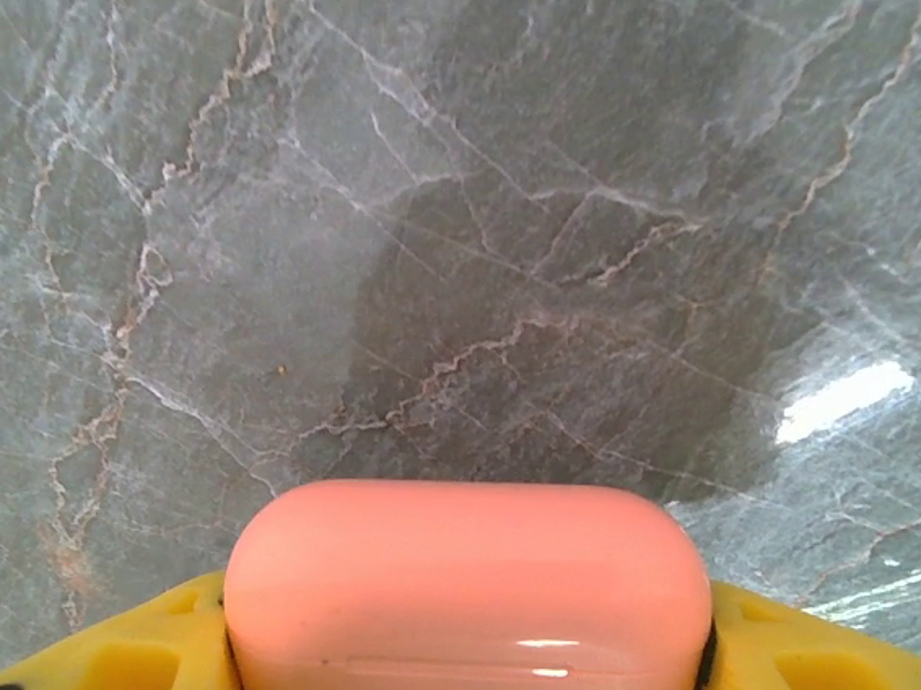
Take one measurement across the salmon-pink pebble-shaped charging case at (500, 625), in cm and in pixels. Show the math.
Real size ≈ 5.5 cm
Edges: (228, 625), (708, 625)
Size in the image = 708 − 228 = 480 px
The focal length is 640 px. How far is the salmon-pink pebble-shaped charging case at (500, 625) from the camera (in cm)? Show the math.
Distance = focal length × real size ÷ size in the image = 640 × 5.5 ÷ 480 = 7.3 cm
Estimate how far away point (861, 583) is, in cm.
10.5
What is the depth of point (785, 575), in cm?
10.7
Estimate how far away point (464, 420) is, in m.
0.104
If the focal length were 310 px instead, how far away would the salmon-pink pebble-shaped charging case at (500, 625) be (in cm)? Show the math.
Distance = focal length × real size ÷ size in the image = 310 × 5.5 ÷ 480 = 3.6 cm
